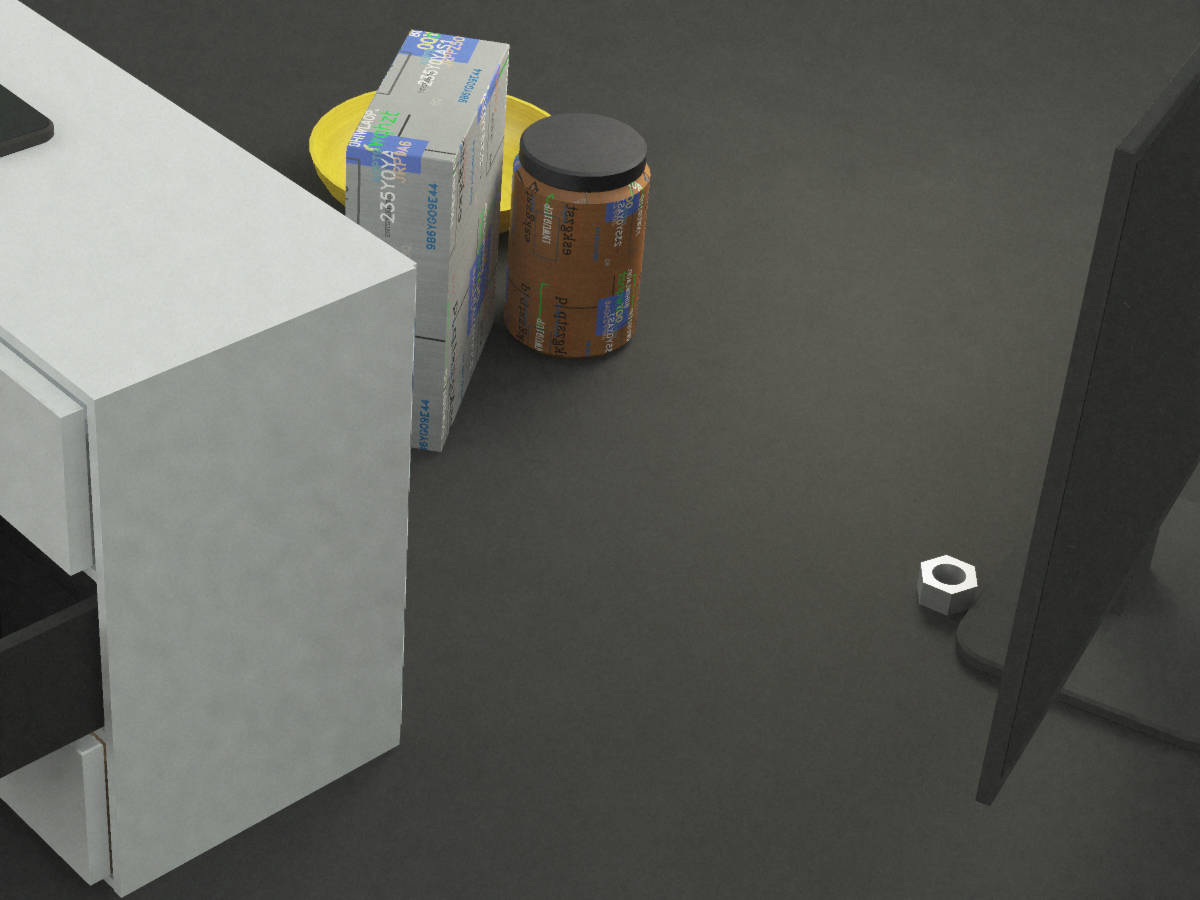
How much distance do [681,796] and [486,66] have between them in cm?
48.8

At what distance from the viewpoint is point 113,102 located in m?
1.317

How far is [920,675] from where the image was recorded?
4.795 ft

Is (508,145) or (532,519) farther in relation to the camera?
(508,145)

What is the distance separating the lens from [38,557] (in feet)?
4.296

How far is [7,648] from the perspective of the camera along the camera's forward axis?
3.784ft

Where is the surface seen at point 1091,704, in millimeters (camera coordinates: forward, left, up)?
(1439, -277, -144)

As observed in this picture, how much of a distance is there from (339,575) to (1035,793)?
403mm

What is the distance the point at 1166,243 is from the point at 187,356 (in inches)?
17.71

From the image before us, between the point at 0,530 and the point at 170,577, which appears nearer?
the point at 170,577

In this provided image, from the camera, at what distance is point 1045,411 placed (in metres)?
1.690

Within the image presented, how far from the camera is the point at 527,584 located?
1503mm

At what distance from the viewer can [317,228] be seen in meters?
1.230

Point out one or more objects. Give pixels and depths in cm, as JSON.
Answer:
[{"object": "nut", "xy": [947, 585], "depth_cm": 150.3}]

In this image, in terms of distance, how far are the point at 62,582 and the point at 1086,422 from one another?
1.711 ft

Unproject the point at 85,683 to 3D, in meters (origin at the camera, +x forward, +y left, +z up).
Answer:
(1.201, 0.242, -0.110)

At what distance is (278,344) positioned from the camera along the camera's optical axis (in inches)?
45.88

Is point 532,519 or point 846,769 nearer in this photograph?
point 846,769
